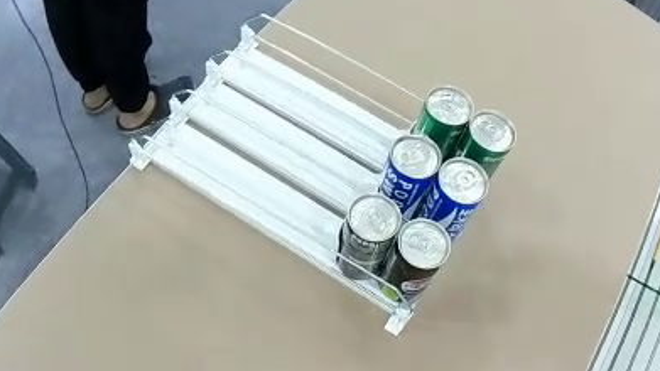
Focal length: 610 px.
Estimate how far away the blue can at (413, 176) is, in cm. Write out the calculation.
True size ≈ 4.6 cm
Opposite edges: (388, 163), (430, 185)
Size in pixels = sqrt((430 - 388)^2 + (185 - 163)^2) = 47 px
Distance = focal length * true size / size in pixels = 610 * 4.6 / 47 = 59.7 cm
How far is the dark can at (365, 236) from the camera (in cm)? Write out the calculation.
True size ≈ 5.0 cm
Opposite edges: (343, 227), (390, 246)
Size in pixels = sqrt((390 - 343)^2 + (246 - 227)^2) = 51 px
Distance = focal length * true size / size in pixels = 610 * 5.0 / 51 = 59.8 cm
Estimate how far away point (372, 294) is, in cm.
66.6
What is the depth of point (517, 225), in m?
0.72
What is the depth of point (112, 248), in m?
0.68
